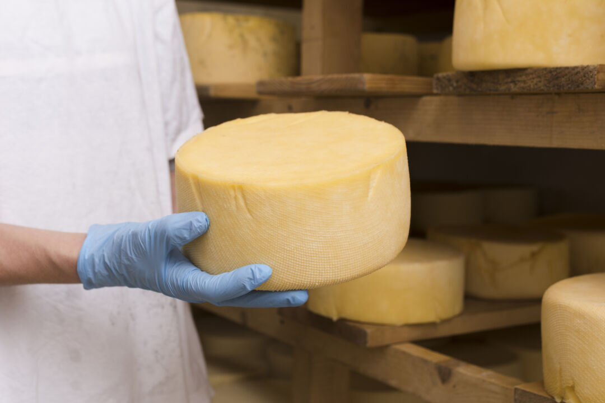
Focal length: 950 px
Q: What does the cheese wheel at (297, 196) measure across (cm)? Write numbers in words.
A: Twenty centimetres.
